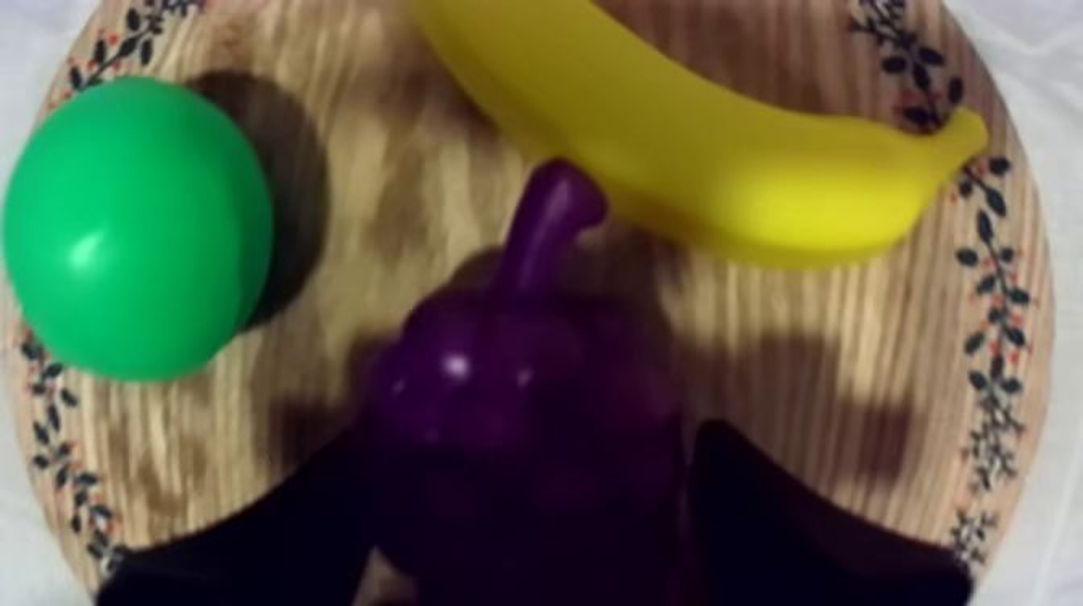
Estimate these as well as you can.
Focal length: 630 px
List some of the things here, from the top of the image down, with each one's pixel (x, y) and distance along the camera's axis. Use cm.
- yellow toy banana: [682, 155], 10.5 cm
- green ball: [137, 224], 8.8 cm
- round wooden plate: [906, 387], 13.8 cm

